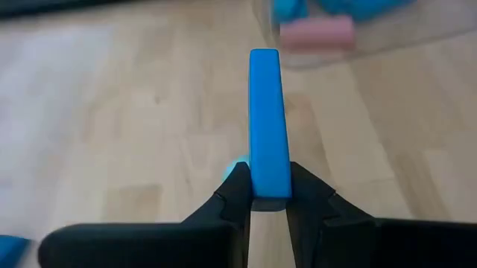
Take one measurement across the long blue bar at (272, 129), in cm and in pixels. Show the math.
Real span ≈ 1.5 cm
Opposite edges: (249, 131), (286, 128)
Span in the image = √((286 - 249)² + (131 - 128)²) = 37 px
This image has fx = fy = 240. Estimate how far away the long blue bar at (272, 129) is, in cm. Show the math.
Distance = focal length · real span / span in the image = 240 · 1.5 / 37 = 9.7 cm
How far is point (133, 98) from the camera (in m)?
0.255
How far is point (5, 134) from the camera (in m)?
0.249
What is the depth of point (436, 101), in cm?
21.5
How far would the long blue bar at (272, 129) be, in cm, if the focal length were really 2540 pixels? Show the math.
Distance = focal length · real span / span in the image = 2540 · 1.5 / 37 = 103.0 cm
